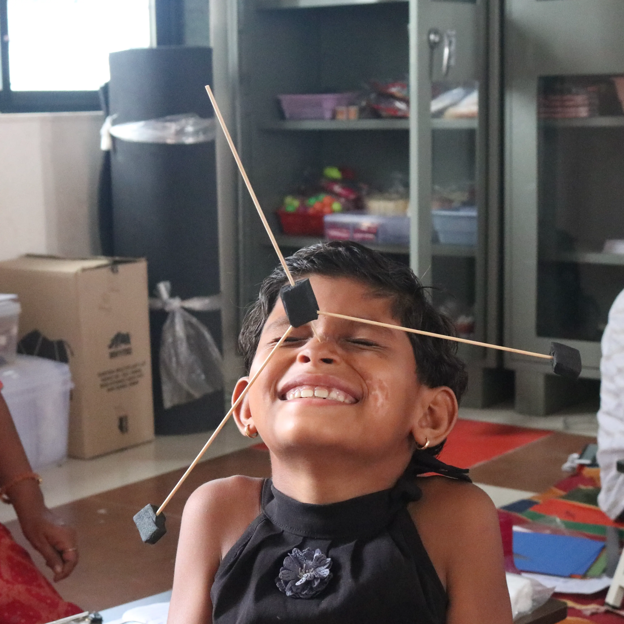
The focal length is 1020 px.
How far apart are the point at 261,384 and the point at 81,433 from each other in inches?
89.3

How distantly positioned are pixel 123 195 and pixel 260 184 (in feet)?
2.87

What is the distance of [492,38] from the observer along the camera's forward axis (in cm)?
345

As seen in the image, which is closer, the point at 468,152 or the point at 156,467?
the point at 156,467

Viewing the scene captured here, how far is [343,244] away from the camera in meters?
0.99

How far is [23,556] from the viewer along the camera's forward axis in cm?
141

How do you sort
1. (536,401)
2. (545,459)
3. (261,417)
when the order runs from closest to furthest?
(261,417) < (545,459) < (536,401)

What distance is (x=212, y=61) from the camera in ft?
11.9

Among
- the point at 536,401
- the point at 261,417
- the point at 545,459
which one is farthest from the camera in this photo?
the point at 536,401

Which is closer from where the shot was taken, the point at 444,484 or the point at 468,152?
the point at 444,484

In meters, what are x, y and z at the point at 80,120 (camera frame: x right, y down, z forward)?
(-0.80, -0.66, 3.51)

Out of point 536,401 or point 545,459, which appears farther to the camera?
point 536,401

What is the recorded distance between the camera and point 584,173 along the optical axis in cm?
347

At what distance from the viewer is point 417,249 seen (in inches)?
132

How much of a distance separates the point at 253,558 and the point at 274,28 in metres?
3.45

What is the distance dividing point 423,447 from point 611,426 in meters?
1.46

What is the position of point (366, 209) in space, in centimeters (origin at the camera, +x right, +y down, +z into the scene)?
(21, -39, 390)

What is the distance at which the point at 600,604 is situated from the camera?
202 centimetres

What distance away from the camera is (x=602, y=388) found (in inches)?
94.5

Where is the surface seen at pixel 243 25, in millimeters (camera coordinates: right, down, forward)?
(-265, -1106, 3924)

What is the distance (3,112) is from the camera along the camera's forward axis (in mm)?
3412

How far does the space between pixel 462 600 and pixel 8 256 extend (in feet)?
8.77

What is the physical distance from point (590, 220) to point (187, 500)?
2.76 meters
